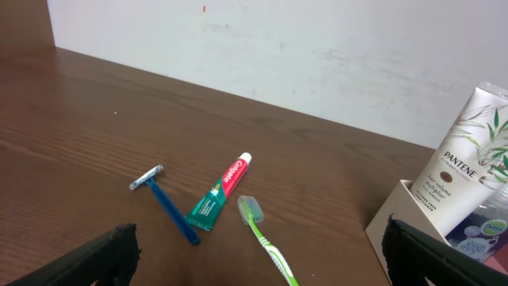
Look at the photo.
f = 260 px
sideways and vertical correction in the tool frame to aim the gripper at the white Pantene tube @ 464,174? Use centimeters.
right 18.4cm, down 5.1cm
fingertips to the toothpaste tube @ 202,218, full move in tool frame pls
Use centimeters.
left 6.1cm, down 13.2cm, forward 15.3cm
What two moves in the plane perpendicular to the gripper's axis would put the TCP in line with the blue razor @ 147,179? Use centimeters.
left 13.7cm, down 11.1cm
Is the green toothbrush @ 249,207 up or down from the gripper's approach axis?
down
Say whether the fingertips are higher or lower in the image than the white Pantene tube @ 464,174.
lower
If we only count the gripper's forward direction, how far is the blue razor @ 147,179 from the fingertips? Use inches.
7.9in
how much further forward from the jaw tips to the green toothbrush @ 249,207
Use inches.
7.1in
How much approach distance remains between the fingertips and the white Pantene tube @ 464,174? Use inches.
4.7in
